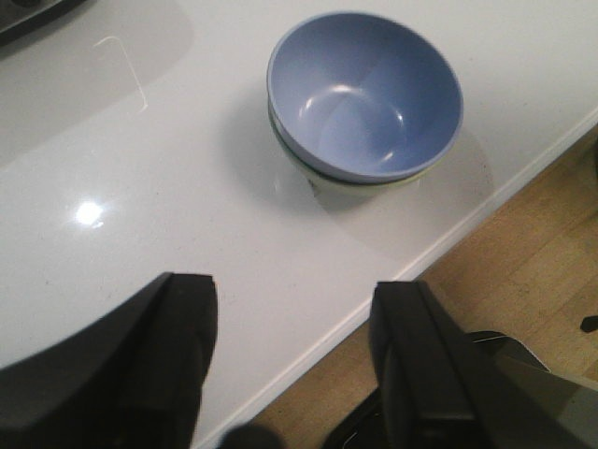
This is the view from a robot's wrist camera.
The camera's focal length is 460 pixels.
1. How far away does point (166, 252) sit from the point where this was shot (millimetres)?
It's 334 millimetres away.
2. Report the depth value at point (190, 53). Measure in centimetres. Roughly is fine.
41 centimetres, roughly.
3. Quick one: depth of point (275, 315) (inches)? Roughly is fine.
Depth: 13 inches.
